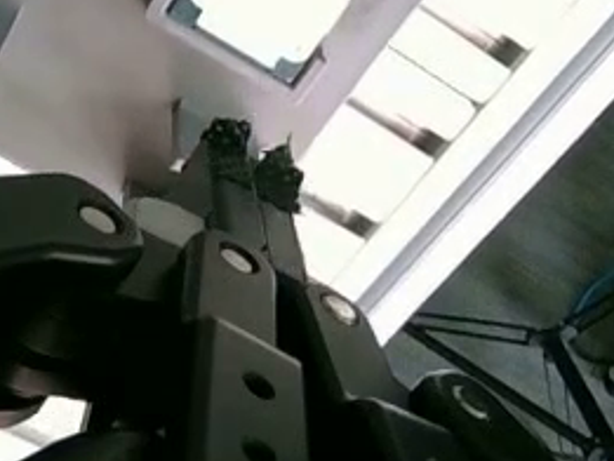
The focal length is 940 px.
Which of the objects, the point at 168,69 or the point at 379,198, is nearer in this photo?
the point at 168,69

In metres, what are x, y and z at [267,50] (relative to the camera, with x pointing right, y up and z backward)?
(-0.013, 0.056, -0.295)

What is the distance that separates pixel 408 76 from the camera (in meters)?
0.329

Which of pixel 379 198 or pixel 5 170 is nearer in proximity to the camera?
pixel 5 170

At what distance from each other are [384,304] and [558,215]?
1087 millimetres

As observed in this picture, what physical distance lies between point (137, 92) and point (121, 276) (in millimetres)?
211

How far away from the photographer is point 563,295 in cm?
149.0

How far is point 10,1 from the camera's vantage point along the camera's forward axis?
290 mm

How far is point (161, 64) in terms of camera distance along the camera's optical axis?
30.7 cm

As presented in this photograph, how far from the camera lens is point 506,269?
1453 mm

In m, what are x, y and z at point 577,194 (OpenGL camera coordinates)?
(0.376, 0.050, -1.398)

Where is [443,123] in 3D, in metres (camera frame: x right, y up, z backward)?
(0.046, 0.037, -0.340)

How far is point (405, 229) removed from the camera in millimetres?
360

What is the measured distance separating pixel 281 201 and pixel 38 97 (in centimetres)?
17.4

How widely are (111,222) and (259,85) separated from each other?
19.3 cm

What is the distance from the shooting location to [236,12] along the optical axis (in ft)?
0.941

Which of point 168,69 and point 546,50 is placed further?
point 546,50

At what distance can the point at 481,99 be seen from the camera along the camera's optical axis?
0.337 meters

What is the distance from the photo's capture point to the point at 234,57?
0.296 meters

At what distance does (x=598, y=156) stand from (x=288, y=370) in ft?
4.376

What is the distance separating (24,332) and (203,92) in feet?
0.715
